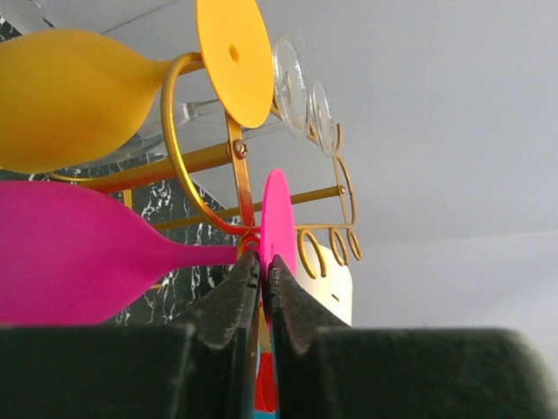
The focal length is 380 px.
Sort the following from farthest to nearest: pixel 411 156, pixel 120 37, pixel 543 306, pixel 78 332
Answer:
pixel 543 306
pixel 411 156
pixel 120 37
pixel 78 332

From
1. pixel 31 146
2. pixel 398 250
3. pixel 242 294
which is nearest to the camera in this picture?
pixel 242 294

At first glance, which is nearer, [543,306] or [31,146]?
[31,146]

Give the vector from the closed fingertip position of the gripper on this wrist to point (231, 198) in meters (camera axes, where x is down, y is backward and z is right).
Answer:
(-0.042, -0.663, -0.096)

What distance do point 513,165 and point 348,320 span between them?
40.9cm

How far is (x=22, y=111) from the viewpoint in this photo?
19.8 centimetres

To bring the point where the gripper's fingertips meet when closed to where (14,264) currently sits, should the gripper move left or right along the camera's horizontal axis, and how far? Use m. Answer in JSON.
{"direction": "left", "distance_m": 0.109}

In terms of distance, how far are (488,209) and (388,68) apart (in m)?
0.482

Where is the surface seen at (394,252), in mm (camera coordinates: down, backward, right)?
(114, -1003, 305)

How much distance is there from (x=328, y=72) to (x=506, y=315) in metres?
0.695

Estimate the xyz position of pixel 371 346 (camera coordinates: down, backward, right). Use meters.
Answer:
(0.012, -0.033, 0.008)

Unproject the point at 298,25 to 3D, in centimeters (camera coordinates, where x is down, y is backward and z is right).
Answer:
(-21.7, -44.6, 2.3)

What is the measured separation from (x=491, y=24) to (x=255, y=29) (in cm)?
38.1

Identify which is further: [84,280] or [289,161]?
[289,161]

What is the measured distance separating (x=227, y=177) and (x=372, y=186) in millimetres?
291

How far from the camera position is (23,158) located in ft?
0.707

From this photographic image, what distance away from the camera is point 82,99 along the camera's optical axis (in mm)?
195

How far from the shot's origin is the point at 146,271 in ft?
0.567

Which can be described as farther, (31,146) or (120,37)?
(120,37)

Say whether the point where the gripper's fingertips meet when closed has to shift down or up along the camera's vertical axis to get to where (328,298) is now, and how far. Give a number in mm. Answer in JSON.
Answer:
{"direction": "down", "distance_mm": 136}

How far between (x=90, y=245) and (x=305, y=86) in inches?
7.55

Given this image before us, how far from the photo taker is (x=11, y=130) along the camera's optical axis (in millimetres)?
203

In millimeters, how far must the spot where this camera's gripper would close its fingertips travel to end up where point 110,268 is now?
73

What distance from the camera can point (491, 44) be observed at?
18.57 inches

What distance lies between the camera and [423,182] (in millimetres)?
746

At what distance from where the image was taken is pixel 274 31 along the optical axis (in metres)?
0.455

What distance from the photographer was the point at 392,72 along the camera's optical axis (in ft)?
1.687
